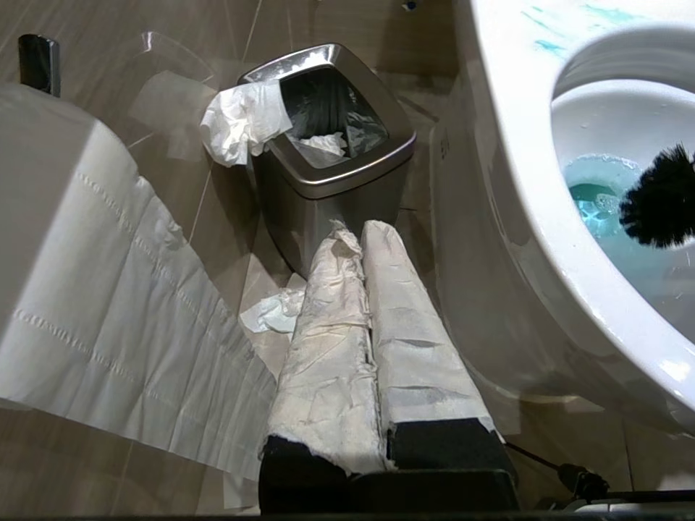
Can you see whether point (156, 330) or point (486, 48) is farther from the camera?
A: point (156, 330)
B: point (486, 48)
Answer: B
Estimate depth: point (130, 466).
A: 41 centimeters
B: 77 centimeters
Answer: A
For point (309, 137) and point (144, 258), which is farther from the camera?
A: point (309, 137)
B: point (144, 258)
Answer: A
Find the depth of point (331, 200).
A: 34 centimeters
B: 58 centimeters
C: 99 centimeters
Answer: B
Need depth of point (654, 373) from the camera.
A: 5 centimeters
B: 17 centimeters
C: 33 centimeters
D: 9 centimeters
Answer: C
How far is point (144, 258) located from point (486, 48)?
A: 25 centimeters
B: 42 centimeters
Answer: B
